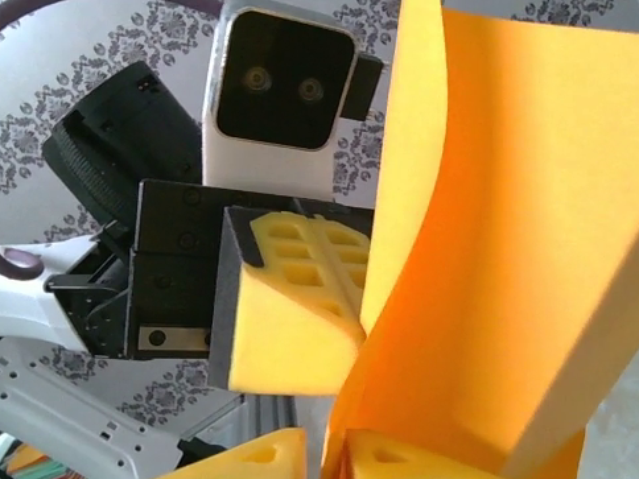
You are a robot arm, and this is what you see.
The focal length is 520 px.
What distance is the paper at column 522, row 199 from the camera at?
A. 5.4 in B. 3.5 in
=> B
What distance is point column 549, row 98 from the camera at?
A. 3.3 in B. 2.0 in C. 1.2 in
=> A
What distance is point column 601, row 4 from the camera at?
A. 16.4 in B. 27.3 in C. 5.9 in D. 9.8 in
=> B
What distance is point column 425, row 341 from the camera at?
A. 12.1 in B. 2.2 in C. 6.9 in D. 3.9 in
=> D
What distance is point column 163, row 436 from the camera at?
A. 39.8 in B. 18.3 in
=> B
